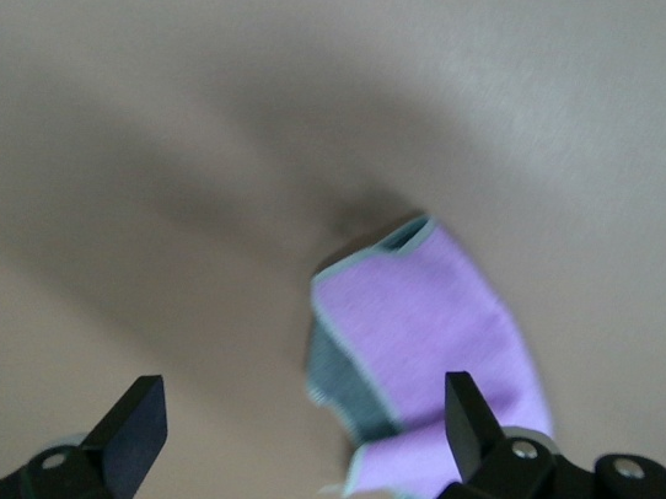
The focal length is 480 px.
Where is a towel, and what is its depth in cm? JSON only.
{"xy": [407, 314], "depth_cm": 27.6}
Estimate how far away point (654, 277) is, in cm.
25.5
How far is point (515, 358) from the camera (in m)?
0.271
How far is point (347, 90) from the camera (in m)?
0.265
